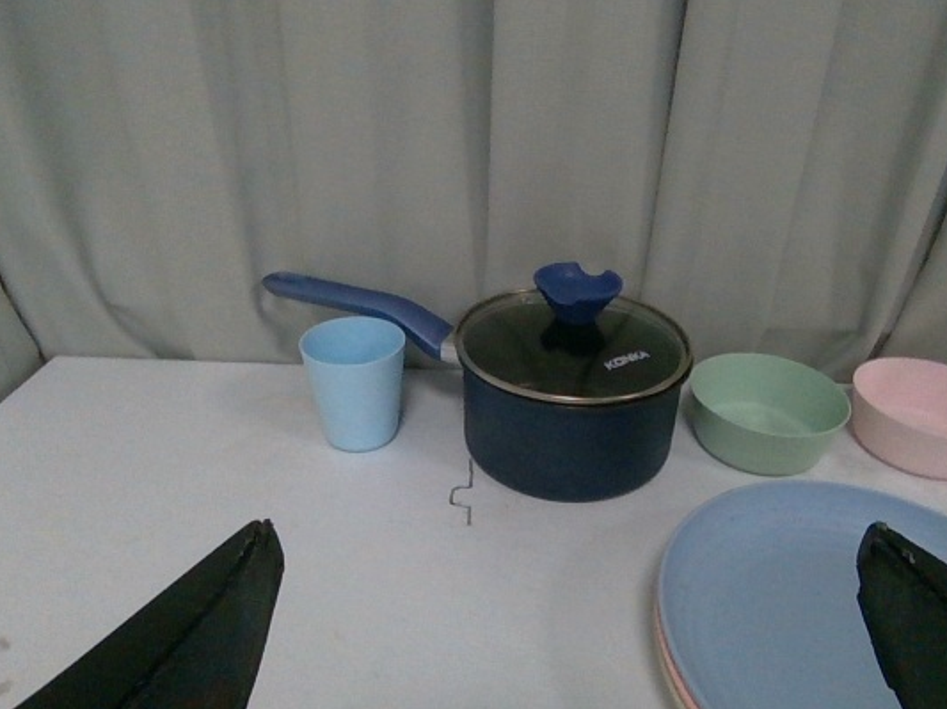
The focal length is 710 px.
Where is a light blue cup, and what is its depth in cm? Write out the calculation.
Pixel: (361, 413)
Endpoints: (351, 317), (351, 450)
Apparent size = 450 - 317 = 133 px
True size ~ 10.2 cm
Distance = focal length * true size / apparent size = 710 * 10.2 / 133 = 54.5 cm
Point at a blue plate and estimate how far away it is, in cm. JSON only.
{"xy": [757, 589], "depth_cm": 41.7}
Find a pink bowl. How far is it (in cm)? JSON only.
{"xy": [910, 429], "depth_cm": 51.5}
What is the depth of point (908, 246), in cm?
54.5
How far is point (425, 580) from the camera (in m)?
0.432
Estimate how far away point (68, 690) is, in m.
0.068
